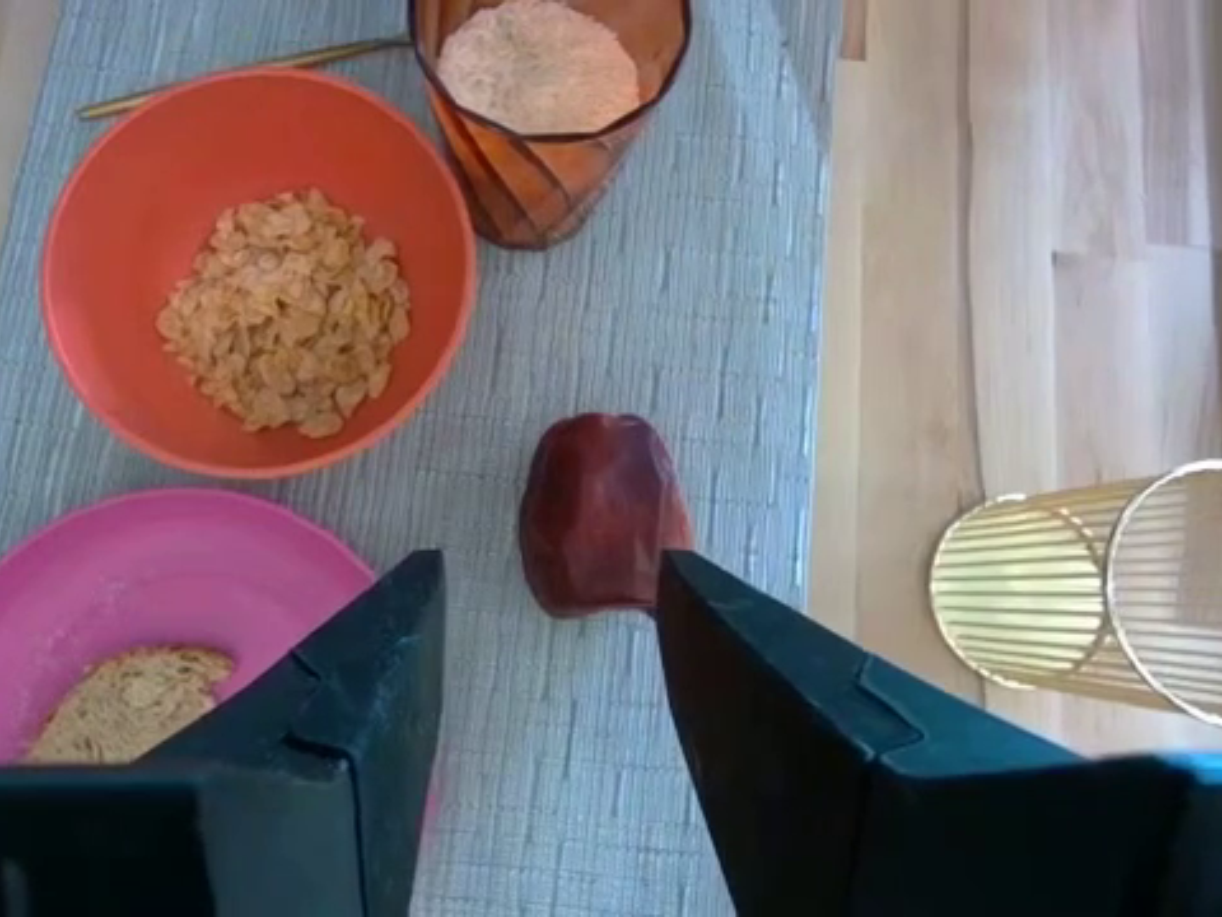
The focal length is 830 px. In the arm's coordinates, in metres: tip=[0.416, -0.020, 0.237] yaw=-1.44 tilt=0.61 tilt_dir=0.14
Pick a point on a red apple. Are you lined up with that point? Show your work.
Red apple: at (591, 510)
Going straight down, the gripper lands at: (520, 647)
Error right in the image: about 0.024 m
Error up in the image: about 0.046 m
Image right, in the arm's axes = (cos(yaw), sin(yaw)) = (cos(-1.44), sin(-1.44)) = (0.130, -0.991)
Image up, in the arm's axes = (-sin(yaw), cos(yaw)) = (0.991, 0.130)
Move = error right * image right + error up * image up = 0.024 * (0.130, -0.991) + 0.046 * (0.991, 0.130) = (0.049, -0.018) m
Goal = tip + move = (0.416, -0.020) + (0.049, -0.018) = (0.465, -0.038) m
Distance to move = sqrt(0.049^2 + (-0.018)^2) = 0.052 m
Lined up (within 0.02 m)? 0.052 >= 0.02, so no
